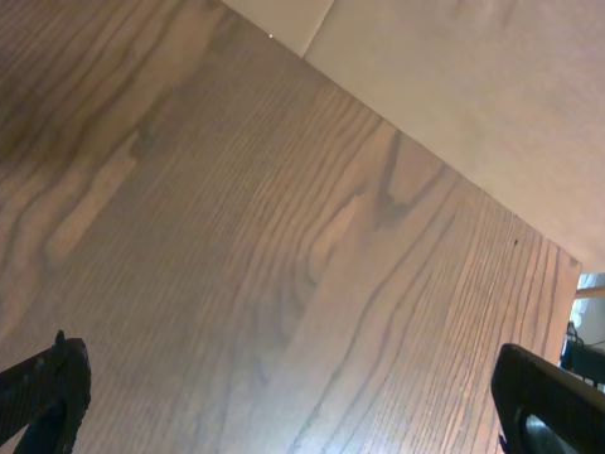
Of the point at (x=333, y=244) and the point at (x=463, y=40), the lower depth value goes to the point at (x=463, y=40).
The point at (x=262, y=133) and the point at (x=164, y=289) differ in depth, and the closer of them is the point at (x=164, y=289).
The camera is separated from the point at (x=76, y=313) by 11.3 in.
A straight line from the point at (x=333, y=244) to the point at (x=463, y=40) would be 7.5 in long.
